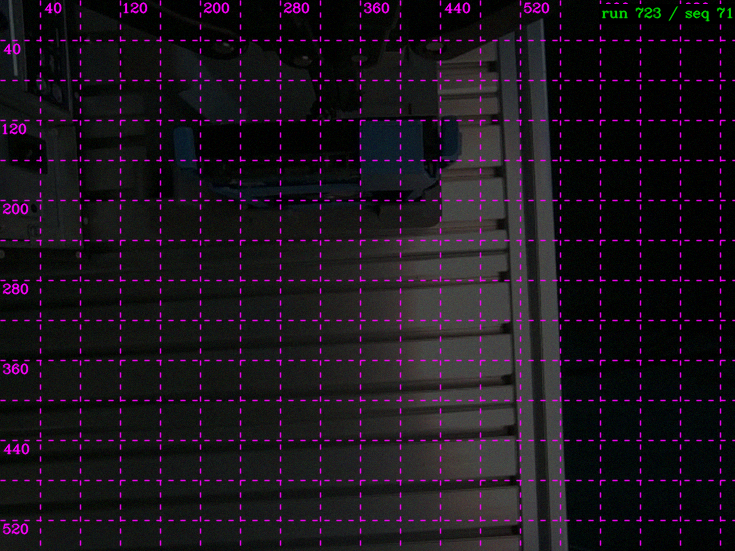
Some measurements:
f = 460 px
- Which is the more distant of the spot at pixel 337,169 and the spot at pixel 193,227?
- The spot at pixel 193,227
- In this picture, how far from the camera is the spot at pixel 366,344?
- About 0.343 m
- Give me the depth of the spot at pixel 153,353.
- About 0.343 m
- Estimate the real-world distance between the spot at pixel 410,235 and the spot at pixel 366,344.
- About 0.088 m
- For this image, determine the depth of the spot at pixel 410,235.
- About 0.341 m
